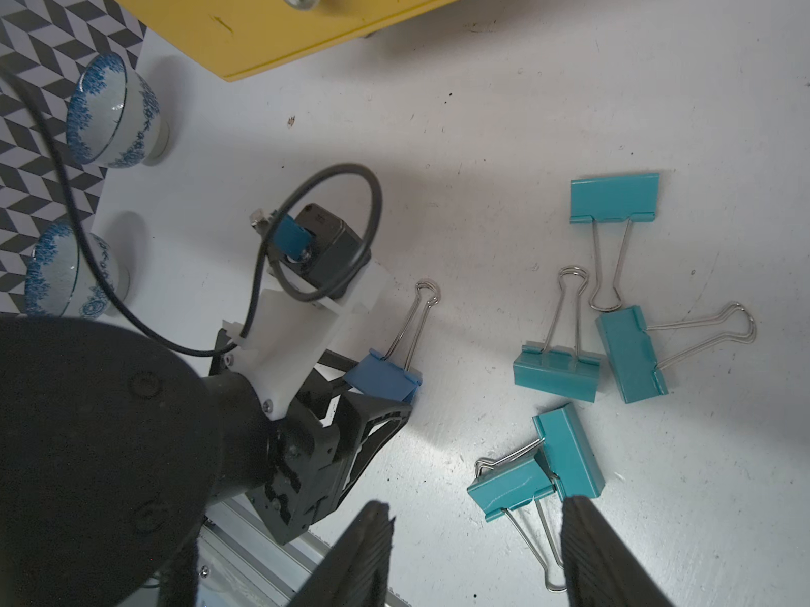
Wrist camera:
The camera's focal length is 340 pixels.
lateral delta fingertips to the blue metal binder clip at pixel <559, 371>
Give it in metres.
right by 0.063 metres

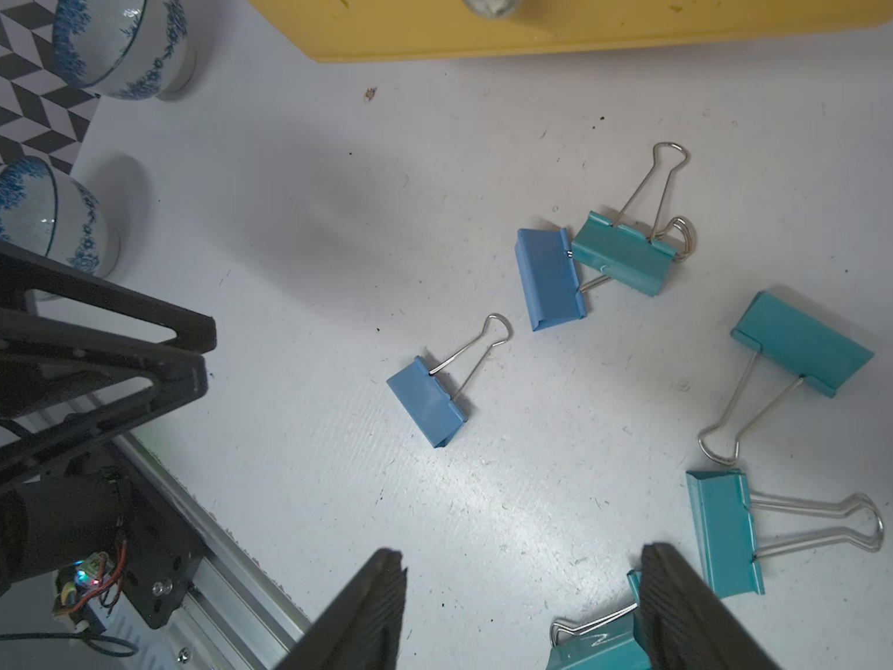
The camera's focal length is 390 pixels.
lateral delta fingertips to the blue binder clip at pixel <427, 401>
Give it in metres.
left by 0.040 metres

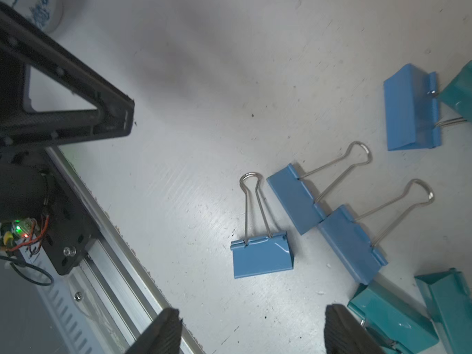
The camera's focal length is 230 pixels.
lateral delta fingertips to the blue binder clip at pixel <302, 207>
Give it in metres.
right by 0.050 metres

